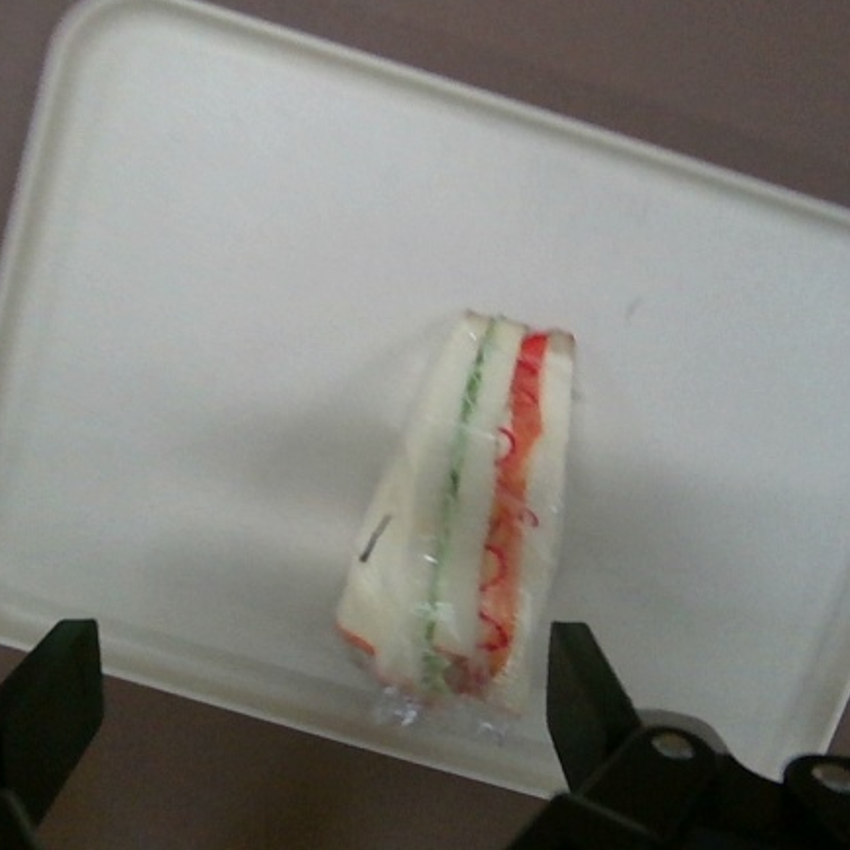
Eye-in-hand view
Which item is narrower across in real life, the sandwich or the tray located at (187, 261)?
the sandwich
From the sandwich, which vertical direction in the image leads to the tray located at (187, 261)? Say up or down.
up
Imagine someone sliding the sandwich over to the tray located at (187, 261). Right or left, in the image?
left
